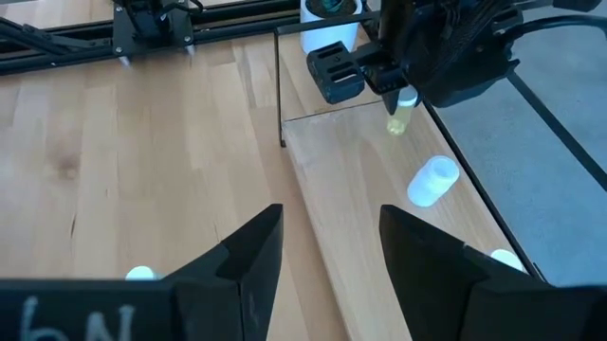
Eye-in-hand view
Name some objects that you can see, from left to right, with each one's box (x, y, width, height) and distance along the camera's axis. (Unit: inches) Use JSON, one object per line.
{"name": "wooden board", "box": [0, 0, 347, 340], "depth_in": 16.0}
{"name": "white plastic bottle", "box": [125, 266, 36, 14], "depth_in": 11.3}
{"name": "wooden board", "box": [284, 102, 227, 239], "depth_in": 14.4}
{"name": "white plastic bottle", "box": [408, 155, 52, 52], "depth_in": 11.8}

